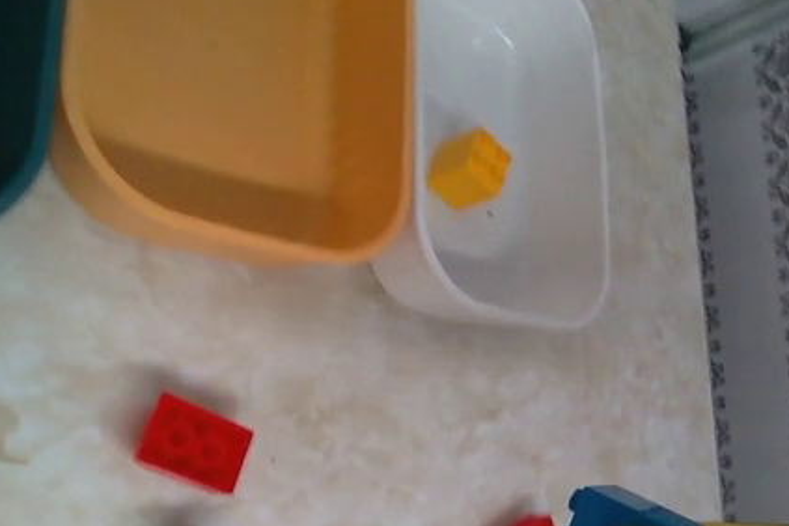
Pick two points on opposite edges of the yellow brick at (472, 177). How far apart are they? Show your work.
Physical size ≈ 4.3 cm
Edge pixels: (457, 137), (482, 204)
Size in the image = √((482 − 457)² + (204 − 137)²) = 72 px
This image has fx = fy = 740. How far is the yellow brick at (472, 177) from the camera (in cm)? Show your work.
Depth = focal length × physical size / size in the image = 740 × 4.3 / 72 = 44.2 cm
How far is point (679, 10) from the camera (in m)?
0.748
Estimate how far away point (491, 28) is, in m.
0.516
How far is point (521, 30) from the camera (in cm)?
51.9
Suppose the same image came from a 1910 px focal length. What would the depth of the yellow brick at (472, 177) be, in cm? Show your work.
Depth = focal length × physical size / size in the image = 1910 × 4.3 / 72 = 114.1 cm
